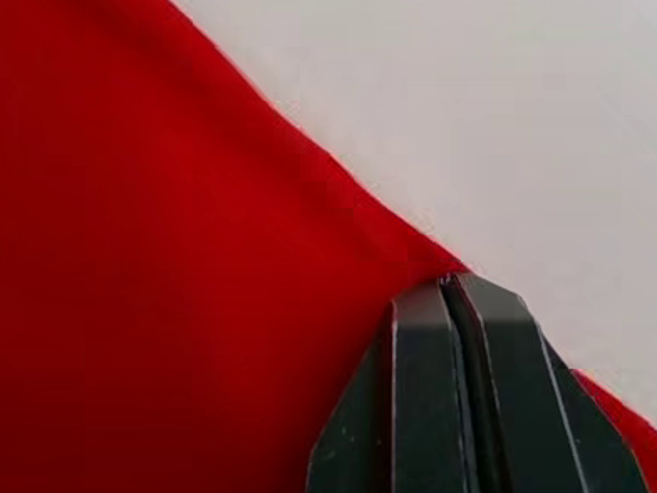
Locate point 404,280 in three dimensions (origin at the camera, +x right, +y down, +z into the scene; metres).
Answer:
(0.011, 0.005, 0.094)

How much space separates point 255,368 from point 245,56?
0.05 m

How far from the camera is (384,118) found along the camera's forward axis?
0.10 m

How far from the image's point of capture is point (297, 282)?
9.4cm

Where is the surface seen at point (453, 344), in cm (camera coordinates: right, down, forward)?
(1.3, 1.0, 6.9)

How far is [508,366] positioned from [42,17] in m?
0.08

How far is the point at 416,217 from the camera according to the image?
3.88 inches

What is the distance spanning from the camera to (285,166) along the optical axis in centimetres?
9.8

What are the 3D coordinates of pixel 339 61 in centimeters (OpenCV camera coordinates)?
(0.2, -2.8, 10.0)

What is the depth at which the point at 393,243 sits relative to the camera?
3.83 inches

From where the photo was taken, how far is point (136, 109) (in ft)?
0.32

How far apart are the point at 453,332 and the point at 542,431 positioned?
15 mm

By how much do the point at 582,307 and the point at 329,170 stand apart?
0.04m

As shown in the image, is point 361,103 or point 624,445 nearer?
point 624,445

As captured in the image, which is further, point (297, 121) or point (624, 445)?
point (297, 121)

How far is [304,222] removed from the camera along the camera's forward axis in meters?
0.10

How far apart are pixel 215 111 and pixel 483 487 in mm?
65

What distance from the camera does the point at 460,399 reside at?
0.208 ft

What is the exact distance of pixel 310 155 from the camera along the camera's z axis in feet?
0.33
